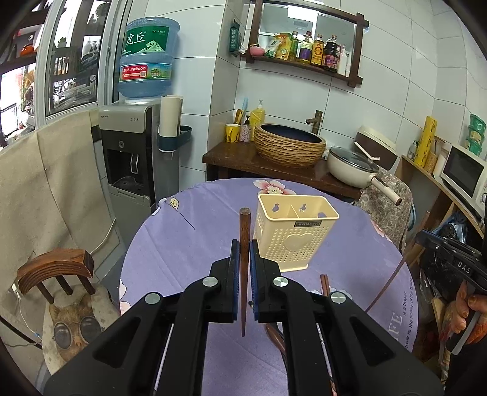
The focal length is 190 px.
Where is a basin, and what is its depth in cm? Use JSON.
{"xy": [289, 146], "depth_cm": 79.6}
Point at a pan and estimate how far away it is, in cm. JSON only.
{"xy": [356, 167], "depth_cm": 72.7}
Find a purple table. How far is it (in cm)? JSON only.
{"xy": [183, 244], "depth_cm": 40.2}
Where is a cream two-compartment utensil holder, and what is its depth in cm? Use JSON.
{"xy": [294, 235], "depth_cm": 30.9}
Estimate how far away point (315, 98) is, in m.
1.017
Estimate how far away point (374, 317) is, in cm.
26.6
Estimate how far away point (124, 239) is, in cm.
102.6
